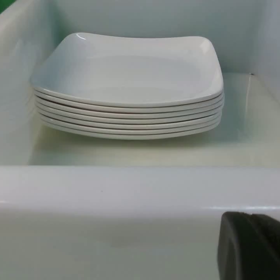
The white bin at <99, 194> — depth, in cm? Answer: 14.3
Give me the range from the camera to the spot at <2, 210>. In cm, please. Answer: 13.8
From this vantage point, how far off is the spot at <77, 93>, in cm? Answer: 41.4
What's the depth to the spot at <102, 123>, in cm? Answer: 38.9
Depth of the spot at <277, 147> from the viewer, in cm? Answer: 43.5
